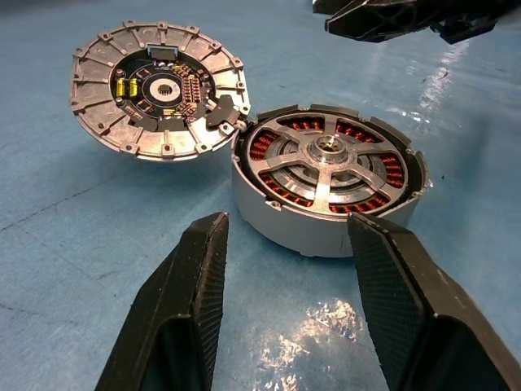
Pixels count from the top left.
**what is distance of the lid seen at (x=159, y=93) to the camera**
Approximately 17.5 centimeters.

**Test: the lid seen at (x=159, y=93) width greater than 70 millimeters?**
Yep

